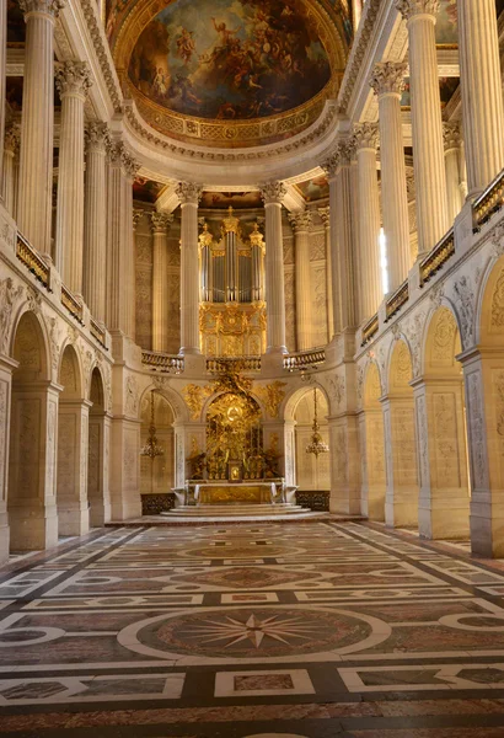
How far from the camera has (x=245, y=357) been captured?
29812mm

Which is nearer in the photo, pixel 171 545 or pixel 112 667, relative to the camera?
pixel 112 667

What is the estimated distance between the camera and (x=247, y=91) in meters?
31.1

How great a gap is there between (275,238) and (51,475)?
17.0 metres

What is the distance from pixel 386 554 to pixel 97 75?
18.1 metres

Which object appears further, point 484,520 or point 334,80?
point 334,80

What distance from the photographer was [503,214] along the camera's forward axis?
11.5 m

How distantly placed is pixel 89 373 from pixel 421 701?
54.9 ft

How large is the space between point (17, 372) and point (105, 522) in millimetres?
7877

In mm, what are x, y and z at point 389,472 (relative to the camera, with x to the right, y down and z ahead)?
(3827, 2900, 20047)

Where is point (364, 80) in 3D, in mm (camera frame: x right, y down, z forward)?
(3726, -9548, 23781)

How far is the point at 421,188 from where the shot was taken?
57.0ft

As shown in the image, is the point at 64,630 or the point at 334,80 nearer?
the point at 64,630

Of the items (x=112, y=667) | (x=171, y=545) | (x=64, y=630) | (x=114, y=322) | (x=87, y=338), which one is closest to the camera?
(x=112, y=667)

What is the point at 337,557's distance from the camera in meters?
12.8

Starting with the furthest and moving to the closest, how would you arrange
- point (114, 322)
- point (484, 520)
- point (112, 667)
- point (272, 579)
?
point (114, 322)
point (484, 520)
point (272, 579)
point (112, 667)

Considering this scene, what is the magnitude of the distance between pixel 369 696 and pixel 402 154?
1861 centimetres

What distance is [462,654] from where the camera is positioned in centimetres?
596

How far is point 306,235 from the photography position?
110 ft

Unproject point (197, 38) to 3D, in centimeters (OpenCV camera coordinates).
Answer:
(-226, -1363, 2964)

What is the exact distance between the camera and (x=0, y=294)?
41.7 ft

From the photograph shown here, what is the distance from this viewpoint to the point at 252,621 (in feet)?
24.5

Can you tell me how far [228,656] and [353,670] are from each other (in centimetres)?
113
